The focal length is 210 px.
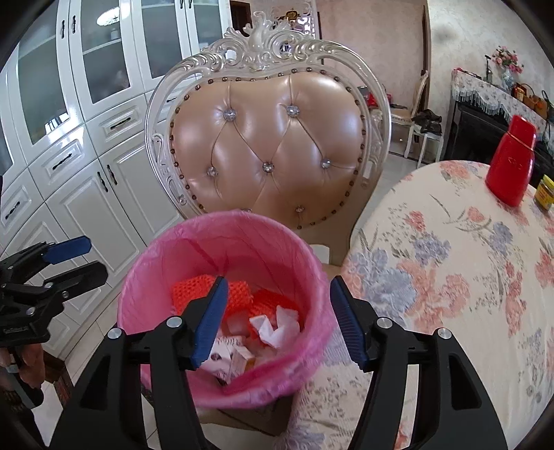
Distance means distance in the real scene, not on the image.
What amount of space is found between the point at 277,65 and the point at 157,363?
0.491 m

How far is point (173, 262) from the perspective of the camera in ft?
0.932

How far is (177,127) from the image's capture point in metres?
0.382

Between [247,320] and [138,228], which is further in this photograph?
[138,228]

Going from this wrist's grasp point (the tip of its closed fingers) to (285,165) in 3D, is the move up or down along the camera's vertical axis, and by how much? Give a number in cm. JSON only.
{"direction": "up", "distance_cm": 16.3}

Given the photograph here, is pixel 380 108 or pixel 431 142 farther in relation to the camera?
pixel 431 142

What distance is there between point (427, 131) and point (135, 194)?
8.354 ft

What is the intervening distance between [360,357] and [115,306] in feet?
5.006

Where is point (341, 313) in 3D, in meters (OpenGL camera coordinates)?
(0.031, -0.042, -0.097)

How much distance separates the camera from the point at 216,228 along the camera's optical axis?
0.954 feet

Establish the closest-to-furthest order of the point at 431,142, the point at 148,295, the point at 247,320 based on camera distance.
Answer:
the point at 148,295 → the point at 247,320 → the point at 431,142

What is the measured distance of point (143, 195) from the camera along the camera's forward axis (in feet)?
3.573

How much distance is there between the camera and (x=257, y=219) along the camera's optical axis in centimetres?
27.1

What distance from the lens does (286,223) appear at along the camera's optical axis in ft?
1.724

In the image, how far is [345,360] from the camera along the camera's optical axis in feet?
0.567

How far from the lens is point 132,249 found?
1.130 metres

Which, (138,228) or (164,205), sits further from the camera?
(164,205)

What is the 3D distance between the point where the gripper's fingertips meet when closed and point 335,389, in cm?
12.7

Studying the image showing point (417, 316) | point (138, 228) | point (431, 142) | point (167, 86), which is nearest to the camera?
point (417, 316)

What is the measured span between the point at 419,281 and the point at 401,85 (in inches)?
151.77

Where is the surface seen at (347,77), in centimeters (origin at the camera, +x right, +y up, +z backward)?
(14.5, 31.6, -34.7)

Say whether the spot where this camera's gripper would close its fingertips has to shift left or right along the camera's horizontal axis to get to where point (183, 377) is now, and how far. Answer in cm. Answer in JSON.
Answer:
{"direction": "left", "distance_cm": 3.2}

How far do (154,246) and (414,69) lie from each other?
13.207 feet

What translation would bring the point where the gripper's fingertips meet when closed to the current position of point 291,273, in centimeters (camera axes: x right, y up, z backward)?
(1.8, -2.6, -16.4)

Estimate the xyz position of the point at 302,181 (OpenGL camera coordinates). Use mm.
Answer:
(50, 99, -437)

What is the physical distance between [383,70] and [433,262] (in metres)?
3.883

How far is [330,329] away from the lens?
6.43 inches
